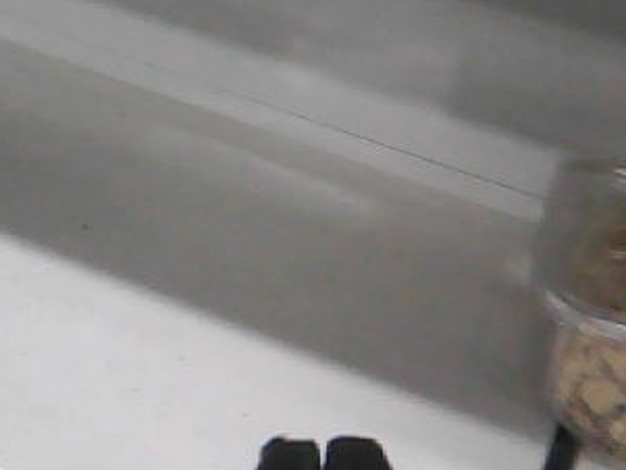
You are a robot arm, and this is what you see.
380 mm: is pixel <323, 5> farther than that from the camera?
Yes

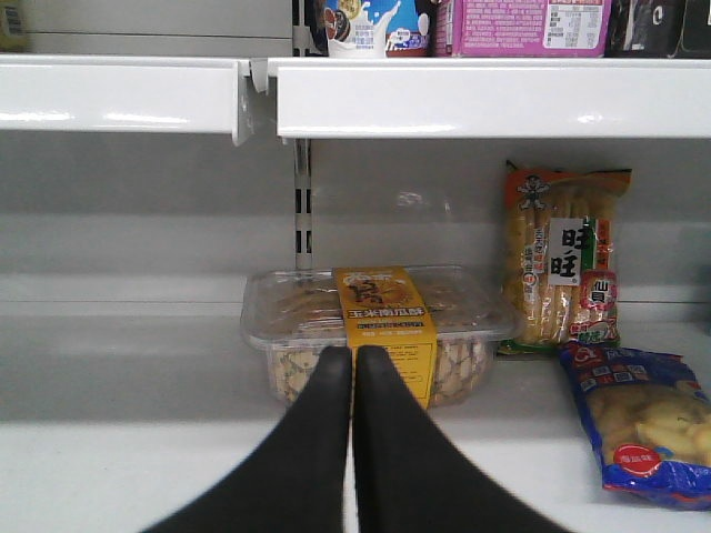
900 mm: is pixel <26, 459> farther than that from the camera?
No

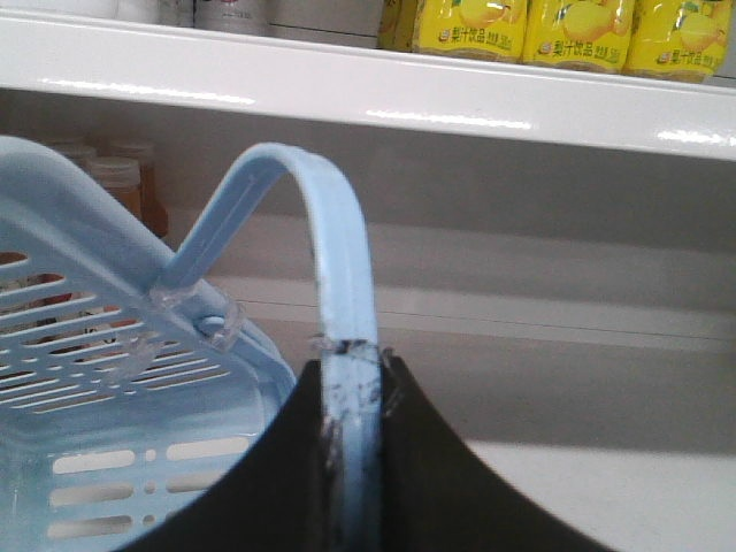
400 mm: is the slotted basket at pixel <102, 390> farther than that from the camera?
No

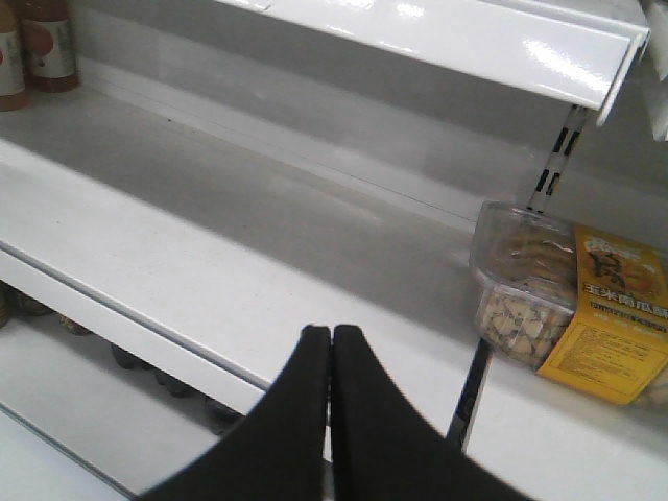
400 mm: is pixel <530, 154> farther than that from the camera?
Yes

